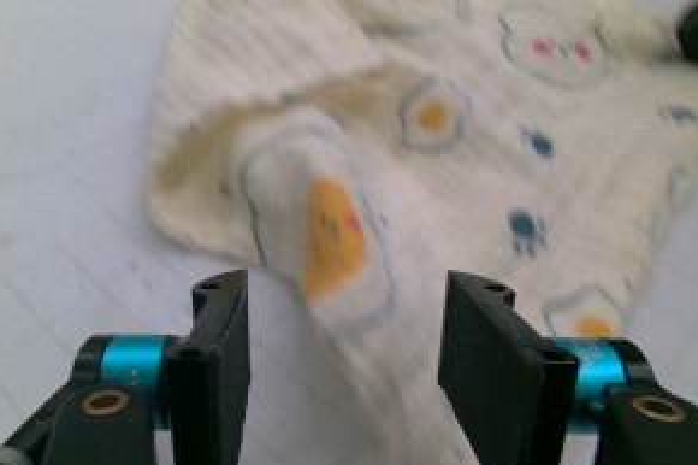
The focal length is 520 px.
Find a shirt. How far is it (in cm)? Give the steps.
Pixel: (460, 155)
Opposite edges: (156, 90), (621, 333)
Apparent size = √((621 − 156)² + (333 − 90)²) = 525 px
True size ≈ 19.3 cm
Distance = focal length × true size / apparent size = 520 × 19.3 / 525 = 19.1 cm
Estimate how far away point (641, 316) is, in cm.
16.6
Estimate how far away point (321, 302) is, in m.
0.132
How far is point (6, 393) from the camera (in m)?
0.144
